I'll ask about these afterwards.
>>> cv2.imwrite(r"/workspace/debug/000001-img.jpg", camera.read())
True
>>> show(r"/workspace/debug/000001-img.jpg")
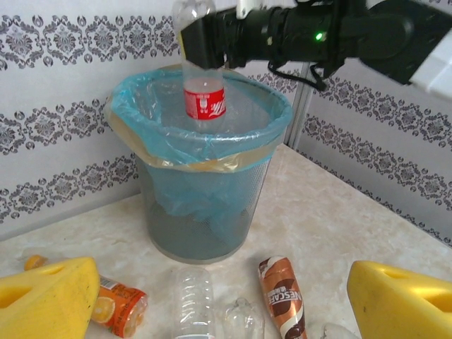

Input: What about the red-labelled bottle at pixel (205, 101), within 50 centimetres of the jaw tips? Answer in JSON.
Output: {"answer": true}
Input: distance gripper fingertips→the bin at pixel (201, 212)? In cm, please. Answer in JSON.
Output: {"answer_cm": 34.6}
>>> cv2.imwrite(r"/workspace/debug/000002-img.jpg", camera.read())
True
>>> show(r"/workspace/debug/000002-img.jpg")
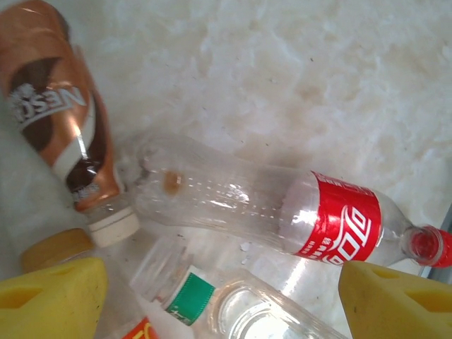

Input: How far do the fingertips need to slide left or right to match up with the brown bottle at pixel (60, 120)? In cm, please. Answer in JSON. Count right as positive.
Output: {"right_cm": -9.9}
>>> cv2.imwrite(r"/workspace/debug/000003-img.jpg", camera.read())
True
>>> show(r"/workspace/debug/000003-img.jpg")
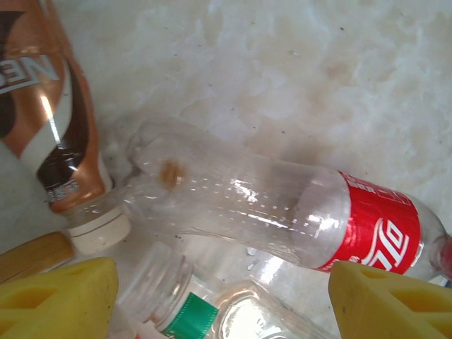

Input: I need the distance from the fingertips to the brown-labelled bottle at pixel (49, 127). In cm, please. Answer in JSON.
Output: {"answer_cm": 10.9}
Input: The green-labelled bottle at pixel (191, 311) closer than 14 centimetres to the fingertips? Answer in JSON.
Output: {"answer": true}
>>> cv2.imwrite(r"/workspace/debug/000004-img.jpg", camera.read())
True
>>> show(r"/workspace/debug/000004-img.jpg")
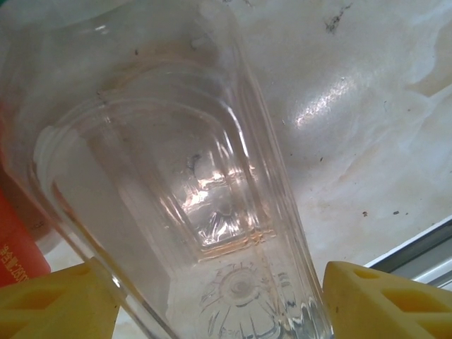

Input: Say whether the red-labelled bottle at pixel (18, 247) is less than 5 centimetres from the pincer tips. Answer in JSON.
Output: {"answer": false}
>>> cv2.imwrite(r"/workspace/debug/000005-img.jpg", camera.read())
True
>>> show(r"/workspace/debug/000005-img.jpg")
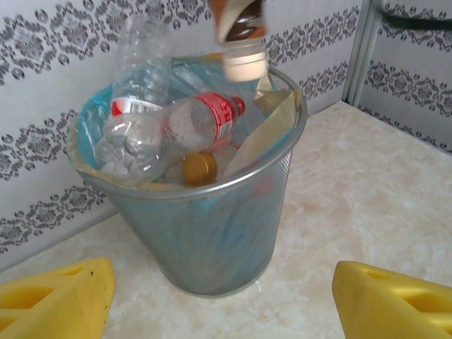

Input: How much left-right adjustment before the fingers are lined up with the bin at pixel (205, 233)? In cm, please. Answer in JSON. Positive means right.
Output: {"right_cm": -1.9}
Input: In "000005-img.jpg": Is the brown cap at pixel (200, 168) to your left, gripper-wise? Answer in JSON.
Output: {"answer": true}
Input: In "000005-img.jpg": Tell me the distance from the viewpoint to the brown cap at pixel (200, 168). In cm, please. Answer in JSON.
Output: {"answer_cm": 32.0}
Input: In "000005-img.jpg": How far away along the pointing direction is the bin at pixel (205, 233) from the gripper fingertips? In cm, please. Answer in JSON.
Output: {"answer_cm": 16.0}
